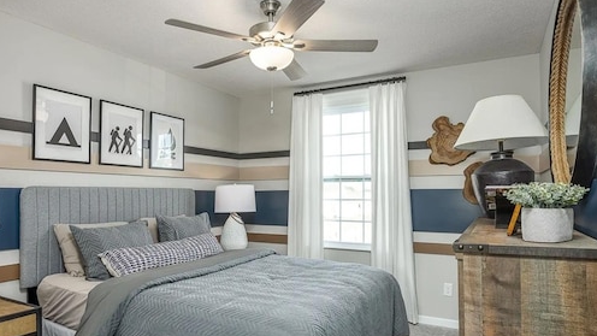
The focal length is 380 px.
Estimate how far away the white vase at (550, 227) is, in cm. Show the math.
Edge pixels: (521, 225), (573, 225)
Physical size: about 17.6 cm
Size in the image = 573 - 521 = 52 px
Distance = focal length * physical size / size in the image = 380 * 17.6 / 52 = 128.6 cm
